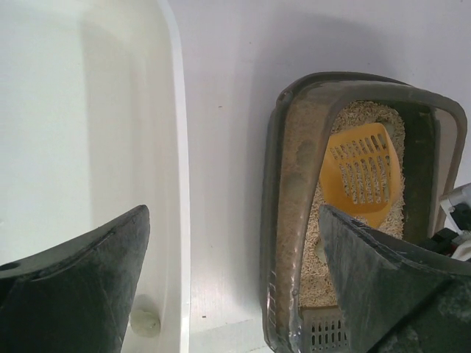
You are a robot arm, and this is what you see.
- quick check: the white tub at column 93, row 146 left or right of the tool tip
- That's left.
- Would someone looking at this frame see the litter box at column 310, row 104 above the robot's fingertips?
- Yes.
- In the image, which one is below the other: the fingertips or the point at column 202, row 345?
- In the image, the point at column 202, row 345 is below the fingertips.
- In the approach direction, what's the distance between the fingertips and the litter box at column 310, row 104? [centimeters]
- Still 16.0cm.
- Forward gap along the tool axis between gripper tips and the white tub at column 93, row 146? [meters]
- About 0.134m along the axis.
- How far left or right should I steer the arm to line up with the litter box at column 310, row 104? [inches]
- That's 3.0in to the right.
